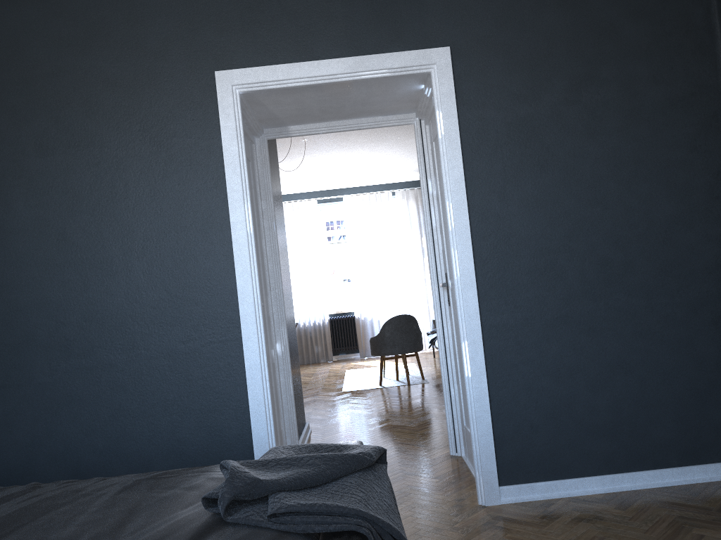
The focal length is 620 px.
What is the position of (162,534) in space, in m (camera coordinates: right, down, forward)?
(-0.43, 0.56, 1.36)

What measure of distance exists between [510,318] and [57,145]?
2.42 m

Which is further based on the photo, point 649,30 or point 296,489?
point 649,30

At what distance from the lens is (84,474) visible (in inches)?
121

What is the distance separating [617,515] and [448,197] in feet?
5.42

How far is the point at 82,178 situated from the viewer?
10.2ft

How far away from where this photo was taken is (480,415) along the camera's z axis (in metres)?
3.06

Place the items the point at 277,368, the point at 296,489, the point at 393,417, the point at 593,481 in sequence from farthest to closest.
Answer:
the point at 393,417, the point at 277,368, the point at 593,481, the point at 296,489

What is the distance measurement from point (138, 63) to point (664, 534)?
321 centimetres

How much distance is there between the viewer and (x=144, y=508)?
5.10 feet

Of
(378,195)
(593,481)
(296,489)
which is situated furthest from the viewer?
(378,195)

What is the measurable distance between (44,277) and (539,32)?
9.06ft

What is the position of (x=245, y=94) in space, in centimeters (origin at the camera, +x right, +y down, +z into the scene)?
(-62, -100, 335)

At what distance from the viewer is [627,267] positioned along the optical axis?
3.11 metres

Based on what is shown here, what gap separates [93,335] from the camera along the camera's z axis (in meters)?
3.10

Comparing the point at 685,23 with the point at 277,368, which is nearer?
the point at 685,23

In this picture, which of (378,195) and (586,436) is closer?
(586,436)

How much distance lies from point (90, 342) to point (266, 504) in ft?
6.36

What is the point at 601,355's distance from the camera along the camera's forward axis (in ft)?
10.2

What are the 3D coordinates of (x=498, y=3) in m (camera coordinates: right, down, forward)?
(0.70, -1.39, 3.14)

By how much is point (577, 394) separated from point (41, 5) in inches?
130

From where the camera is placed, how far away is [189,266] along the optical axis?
3.11m

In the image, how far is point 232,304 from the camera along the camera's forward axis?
10.2 ft
